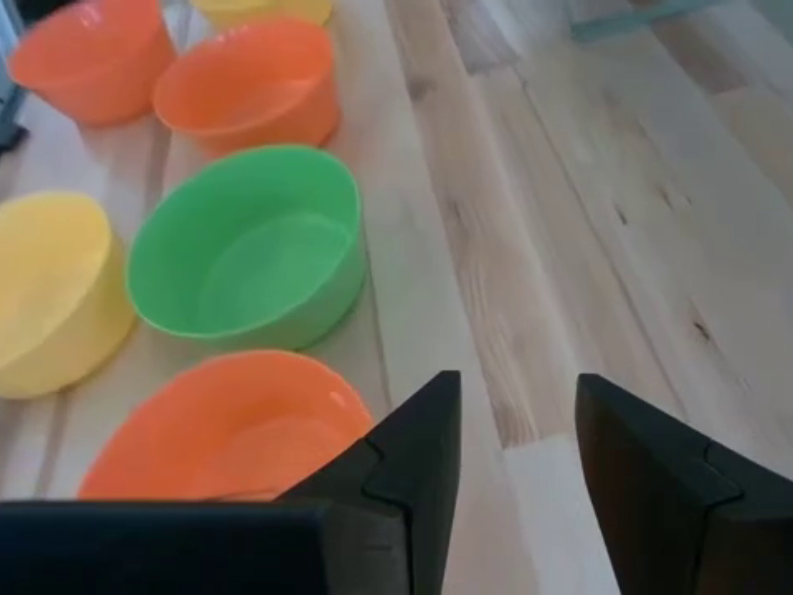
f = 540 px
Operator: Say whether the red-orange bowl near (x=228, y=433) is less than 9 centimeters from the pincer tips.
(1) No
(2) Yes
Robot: (1) No
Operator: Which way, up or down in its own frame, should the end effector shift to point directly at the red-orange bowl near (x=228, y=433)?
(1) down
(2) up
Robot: (1) down
